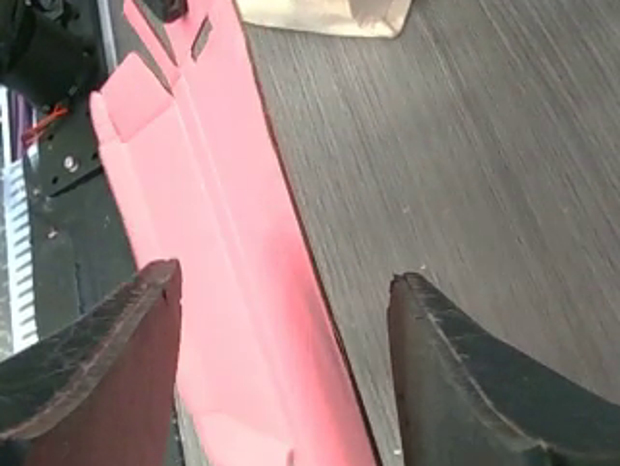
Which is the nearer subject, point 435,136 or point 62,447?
point 62,447

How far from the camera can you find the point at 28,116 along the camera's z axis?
0.609 metres

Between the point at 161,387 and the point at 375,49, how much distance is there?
36.8 centimetres

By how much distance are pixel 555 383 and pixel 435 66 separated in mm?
368

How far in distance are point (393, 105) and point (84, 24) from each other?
294 millimetres

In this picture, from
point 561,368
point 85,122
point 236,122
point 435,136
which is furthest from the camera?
point 85,122

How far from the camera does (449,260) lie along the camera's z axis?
0.400m

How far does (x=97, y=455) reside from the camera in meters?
0.088

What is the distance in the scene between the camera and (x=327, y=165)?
1.493 ft

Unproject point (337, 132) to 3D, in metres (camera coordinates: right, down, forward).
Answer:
(0.016, -0.061, 0.458)

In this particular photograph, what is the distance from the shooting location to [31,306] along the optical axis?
545mm

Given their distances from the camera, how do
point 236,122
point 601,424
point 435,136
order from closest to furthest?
point 601,424
point 236,122
point 435,136

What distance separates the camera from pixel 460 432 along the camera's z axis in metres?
0.085

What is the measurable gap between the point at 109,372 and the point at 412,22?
39.9cm

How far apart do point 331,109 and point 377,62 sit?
0.131 ft

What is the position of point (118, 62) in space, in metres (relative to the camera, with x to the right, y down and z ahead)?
(-0.149, -0.132, 0.579)

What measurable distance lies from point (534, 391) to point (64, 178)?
20.47 inches

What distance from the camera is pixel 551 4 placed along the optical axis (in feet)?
1.347

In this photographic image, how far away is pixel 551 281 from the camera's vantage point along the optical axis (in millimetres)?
370

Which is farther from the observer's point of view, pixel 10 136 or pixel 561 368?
pixel 10 136

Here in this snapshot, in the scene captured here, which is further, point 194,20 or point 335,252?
point 335,252

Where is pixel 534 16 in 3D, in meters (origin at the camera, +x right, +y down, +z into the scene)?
(0.124, -0.120, 0.414)

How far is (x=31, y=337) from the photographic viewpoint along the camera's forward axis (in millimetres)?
535
